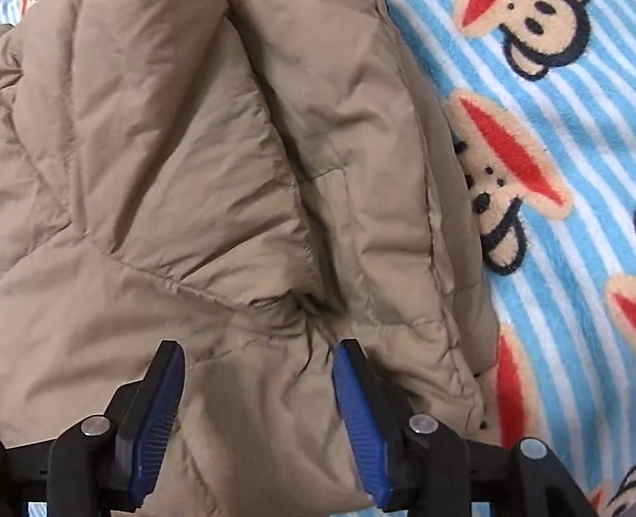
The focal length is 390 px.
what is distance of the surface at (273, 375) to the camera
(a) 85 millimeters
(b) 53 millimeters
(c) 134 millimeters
(c)
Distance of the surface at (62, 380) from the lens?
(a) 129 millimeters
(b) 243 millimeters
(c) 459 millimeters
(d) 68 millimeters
(a)
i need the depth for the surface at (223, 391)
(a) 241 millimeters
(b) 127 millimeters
(b)
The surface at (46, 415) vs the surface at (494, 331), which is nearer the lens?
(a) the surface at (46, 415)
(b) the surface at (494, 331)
(a)
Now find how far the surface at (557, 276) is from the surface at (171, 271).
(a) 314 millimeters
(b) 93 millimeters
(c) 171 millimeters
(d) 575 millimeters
(c)
